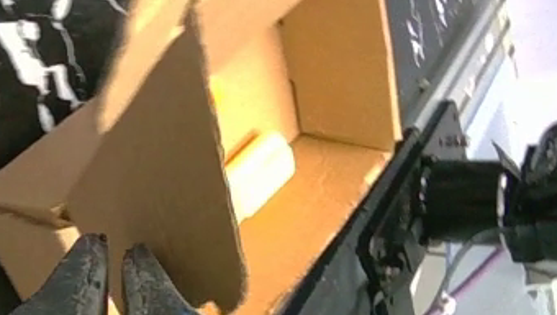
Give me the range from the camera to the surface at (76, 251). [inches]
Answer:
5.1
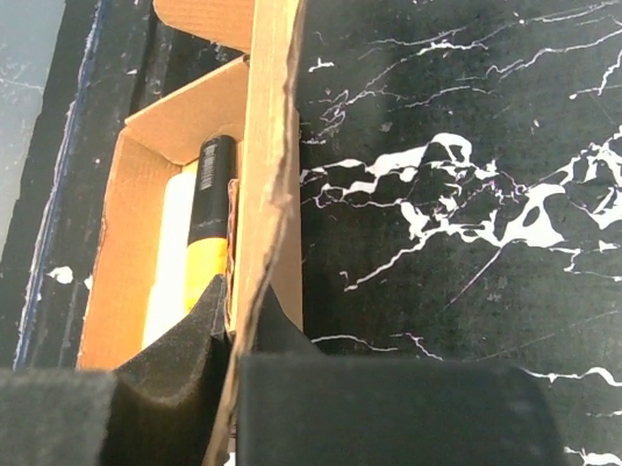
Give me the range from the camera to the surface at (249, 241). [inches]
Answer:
3.8
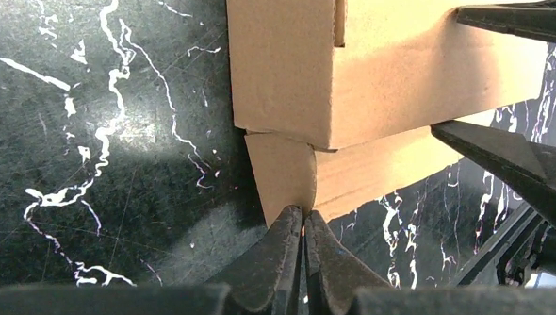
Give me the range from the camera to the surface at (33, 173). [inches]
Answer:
4.8
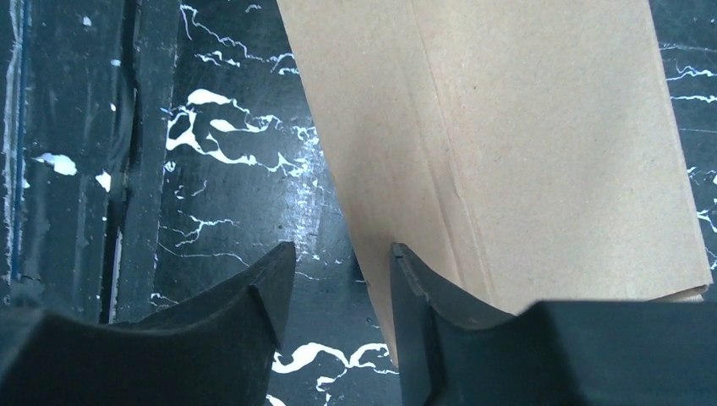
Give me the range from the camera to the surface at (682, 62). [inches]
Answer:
7.4
